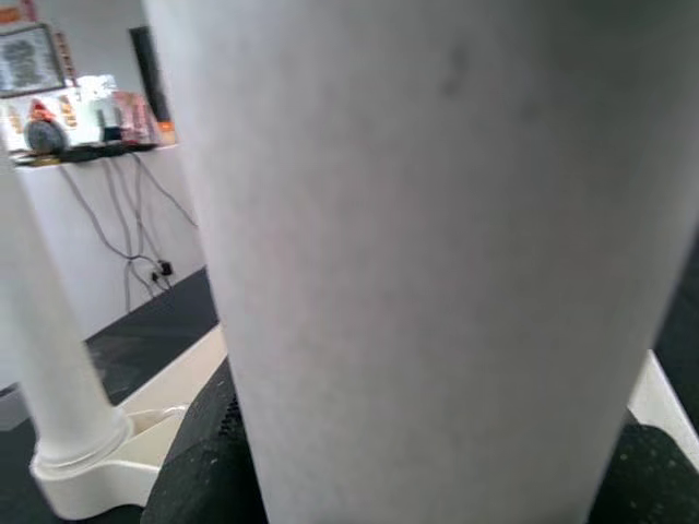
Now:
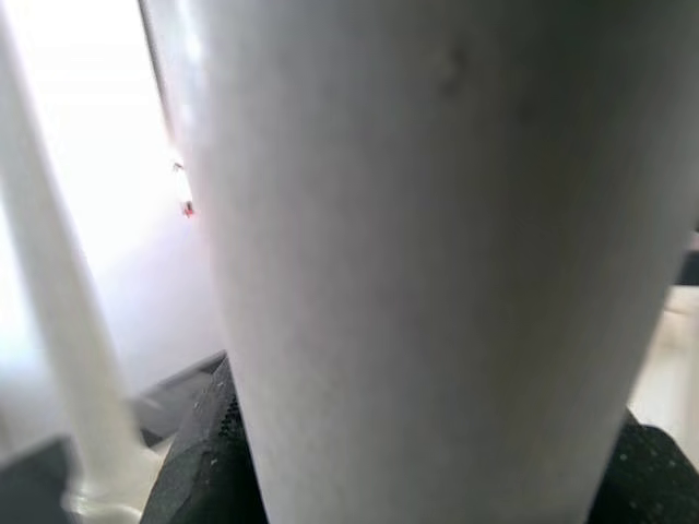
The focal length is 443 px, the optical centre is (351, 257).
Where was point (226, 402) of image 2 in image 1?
on the gripper
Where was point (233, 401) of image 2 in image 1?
on the gripper
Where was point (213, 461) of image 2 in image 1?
on the gripper
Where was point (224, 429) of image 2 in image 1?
on the gripper
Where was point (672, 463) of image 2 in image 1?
on the gripper
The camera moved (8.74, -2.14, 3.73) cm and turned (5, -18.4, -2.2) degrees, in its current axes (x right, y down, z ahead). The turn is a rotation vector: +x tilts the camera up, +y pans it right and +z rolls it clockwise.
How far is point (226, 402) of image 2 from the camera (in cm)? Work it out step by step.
Match in image 1: it moves with the camera, so can't triangulate
Depth ≈ 7.2 cm
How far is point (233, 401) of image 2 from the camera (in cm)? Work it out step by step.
Match in image 1: it moves with the camera, so can't triangulate
Depth ≈ 7.2 cm
